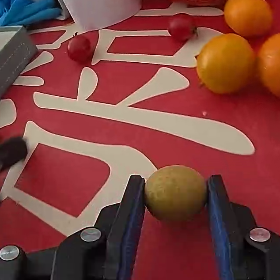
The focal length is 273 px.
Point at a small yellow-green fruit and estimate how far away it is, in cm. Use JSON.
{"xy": [175, 193], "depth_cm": 10.4}
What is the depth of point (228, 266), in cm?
6.8
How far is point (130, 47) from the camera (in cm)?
22.3
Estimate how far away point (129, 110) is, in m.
0.180
